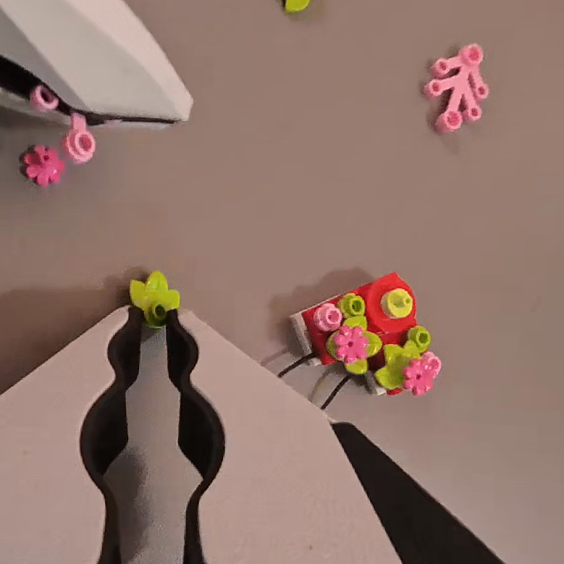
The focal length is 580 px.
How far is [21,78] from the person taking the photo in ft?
0.38

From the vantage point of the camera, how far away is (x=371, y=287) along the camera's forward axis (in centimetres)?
17.4

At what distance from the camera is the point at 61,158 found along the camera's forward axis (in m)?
0.15

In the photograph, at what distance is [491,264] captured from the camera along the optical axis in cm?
21.3

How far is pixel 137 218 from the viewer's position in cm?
15.7

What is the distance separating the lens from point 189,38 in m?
0.17

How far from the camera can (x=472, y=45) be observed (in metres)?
0.22
